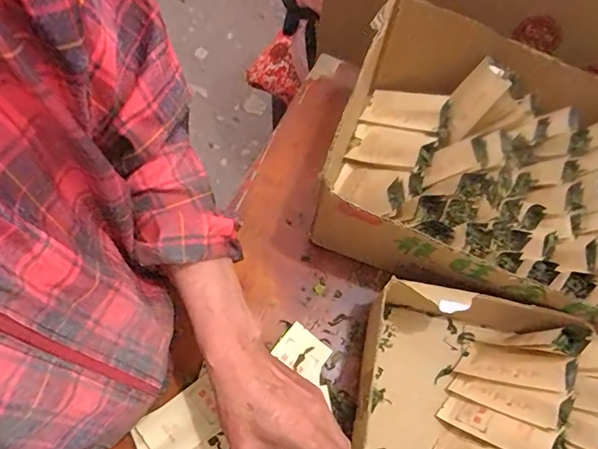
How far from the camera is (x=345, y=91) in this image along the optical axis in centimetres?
62.9

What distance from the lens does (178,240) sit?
1.158ft

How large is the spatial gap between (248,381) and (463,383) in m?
0.242

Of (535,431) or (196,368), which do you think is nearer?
(535,431)

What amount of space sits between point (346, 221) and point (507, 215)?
17.4 centimetres

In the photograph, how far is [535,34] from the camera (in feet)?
1.841

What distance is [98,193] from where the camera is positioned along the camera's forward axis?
303mm

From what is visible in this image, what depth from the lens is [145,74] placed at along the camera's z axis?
0.344m

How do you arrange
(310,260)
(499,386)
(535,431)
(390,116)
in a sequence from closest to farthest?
(535,431)
(499,386)
(310,260)
(390,116)

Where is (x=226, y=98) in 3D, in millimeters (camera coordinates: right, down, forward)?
(-256, -439, 1652)

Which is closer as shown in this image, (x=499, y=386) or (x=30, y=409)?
(x=30, y=409)

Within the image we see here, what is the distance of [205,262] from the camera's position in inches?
14.83

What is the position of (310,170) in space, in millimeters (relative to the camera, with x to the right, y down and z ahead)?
(15, -66, 582)

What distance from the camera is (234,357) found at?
0.357 metres

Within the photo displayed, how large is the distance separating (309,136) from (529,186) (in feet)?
0.888

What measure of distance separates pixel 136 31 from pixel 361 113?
32.7 centimetres

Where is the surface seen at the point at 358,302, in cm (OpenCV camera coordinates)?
(6.9, 9.1, 51.3)

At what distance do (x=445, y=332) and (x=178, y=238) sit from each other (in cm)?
31.4

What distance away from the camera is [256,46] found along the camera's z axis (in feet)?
5.660

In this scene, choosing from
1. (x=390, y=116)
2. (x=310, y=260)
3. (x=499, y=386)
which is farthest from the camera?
(x=390, y=116)

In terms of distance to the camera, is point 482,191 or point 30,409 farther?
point 482,191

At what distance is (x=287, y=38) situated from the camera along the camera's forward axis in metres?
1.213

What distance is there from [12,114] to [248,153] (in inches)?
51.97
